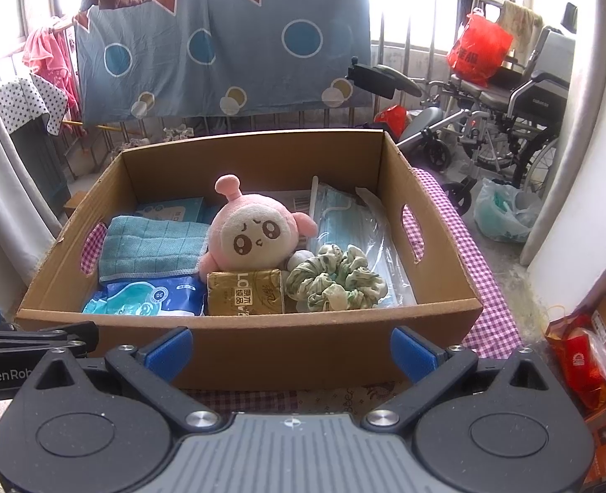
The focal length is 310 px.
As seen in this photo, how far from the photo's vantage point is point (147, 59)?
136.3 centimetres

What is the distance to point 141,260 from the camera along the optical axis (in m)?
0.320

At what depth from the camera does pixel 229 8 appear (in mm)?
1220

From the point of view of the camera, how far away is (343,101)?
1600 mm

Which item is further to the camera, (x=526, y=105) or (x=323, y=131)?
(x=526, y=105)

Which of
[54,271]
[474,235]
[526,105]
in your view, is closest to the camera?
[54,271]

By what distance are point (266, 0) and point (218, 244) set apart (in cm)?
153.5

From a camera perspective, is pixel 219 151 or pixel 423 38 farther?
pixel 423 38

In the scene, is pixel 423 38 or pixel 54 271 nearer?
pixel 54 271

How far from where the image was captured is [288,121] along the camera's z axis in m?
1.730

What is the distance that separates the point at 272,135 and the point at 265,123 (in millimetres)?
1491

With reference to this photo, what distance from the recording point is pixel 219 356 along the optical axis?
0.203 metres

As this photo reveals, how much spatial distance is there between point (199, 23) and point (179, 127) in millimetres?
639

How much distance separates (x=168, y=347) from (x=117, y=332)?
0.122 metres

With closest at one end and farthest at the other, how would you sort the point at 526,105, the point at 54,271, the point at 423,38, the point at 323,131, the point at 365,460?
the point at 365,460
the point at 54,271
the point at 323,131
the point at 526,105
the point at 423,38

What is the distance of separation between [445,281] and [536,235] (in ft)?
3.130

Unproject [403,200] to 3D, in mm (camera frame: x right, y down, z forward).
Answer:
(116, -53, 342)

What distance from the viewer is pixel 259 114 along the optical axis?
165.4 cm

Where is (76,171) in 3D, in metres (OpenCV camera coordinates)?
(-1.427, -0.489, 1.550)

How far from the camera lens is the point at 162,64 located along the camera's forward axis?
55.04 inches

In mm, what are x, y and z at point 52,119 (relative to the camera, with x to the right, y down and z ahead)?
(-1215, -638, 1059)

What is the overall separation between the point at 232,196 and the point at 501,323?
340mm

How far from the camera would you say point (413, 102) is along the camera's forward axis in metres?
1.547
